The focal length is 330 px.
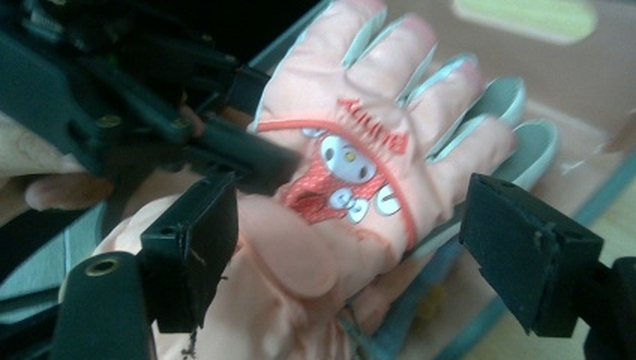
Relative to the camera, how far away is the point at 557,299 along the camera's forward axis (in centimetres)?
6.4

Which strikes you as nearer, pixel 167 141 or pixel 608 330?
pixel 608 330

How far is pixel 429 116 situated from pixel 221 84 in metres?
0.110

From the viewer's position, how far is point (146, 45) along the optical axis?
5.89 inches

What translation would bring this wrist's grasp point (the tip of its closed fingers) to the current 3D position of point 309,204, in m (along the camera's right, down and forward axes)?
(-0.012, 0.005, 0.040)

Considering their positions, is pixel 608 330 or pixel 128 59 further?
pixel 128 59

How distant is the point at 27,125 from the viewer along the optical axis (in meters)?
0.111

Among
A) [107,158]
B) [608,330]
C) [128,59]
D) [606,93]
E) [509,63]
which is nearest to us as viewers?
[608,330]

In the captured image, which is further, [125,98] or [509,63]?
[509,63]

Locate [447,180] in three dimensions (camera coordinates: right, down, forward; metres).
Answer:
(0.060, 0.001, 0.150)

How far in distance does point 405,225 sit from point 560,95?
0.446 ft

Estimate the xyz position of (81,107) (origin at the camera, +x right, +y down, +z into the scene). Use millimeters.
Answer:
(-73, -23, 101)

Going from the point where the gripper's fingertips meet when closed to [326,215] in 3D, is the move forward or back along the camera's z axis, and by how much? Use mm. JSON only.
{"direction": "forward", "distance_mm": 40}

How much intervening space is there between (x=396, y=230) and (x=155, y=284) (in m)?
0.107

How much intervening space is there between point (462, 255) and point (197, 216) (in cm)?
16.1

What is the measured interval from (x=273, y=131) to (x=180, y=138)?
53 millimetres

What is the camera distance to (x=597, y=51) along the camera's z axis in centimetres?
16.1

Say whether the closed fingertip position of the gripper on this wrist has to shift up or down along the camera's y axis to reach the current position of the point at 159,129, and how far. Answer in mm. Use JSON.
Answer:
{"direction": "up", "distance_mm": 24}

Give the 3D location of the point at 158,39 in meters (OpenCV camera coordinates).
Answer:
(-0.076, -0.067, 0.155)

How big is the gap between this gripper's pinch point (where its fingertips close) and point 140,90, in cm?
8.4

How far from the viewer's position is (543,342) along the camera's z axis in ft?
0.505

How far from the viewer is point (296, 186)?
0.151 m

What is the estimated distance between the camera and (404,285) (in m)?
0.169

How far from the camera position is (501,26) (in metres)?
0.195

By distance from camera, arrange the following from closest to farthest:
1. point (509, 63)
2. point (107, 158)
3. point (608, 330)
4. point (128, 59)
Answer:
point (608, 330) → point (107, 158) → point (128, 59) → point (509, 63)

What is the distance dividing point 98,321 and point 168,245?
0.016 m

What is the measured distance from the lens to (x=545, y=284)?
0.064 m
